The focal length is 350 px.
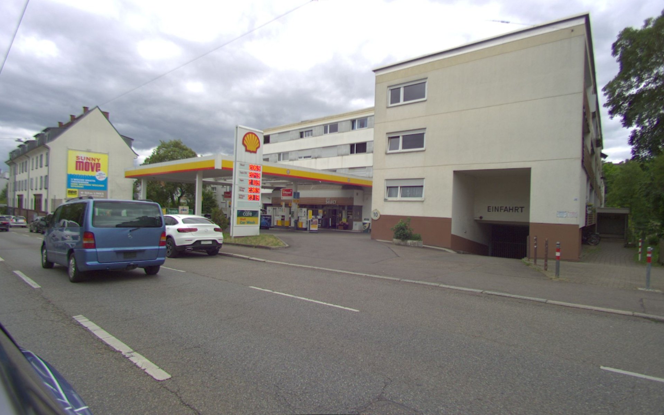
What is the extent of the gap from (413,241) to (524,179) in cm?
756

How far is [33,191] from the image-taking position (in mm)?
53248

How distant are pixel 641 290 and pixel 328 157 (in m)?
35.1

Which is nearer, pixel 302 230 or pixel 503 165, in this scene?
pixel 503 165

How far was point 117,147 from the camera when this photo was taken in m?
52.1

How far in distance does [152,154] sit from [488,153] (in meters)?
53.7

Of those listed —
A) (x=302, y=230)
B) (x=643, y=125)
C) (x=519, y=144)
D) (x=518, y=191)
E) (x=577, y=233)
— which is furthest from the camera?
(x=302, y=230)

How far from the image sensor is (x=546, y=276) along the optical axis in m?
8.73

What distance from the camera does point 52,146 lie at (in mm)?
46268

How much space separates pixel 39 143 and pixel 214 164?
4777cm

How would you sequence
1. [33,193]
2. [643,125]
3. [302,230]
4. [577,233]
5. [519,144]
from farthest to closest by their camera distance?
1. [33,193]
2. [302,230]
3. [643,125]
4. [519,144]
5. [577,233]

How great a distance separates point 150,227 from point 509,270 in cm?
935

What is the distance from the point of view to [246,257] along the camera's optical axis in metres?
13.3

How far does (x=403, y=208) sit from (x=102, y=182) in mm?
48709

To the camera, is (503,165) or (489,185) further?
(489,185)

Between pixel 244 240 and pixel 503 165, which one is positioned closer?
pixel 503 165

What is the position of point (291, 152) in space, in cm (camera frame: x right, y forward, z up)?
(-462, 4506, 681)

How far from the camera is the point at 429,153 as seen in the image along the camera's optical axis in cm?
1857

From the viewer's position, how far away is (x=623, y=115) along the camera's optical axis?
25727mm

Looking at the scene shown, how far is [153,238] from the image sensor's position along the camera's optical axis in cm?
741

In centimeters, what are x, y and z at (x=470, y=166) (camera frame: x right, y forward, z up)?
(716, 1719, 194)

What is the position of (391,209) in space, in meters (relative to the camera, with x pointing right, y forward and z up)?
(3.73, 19.97, -0.17)

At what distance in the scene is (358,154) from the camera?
127ft
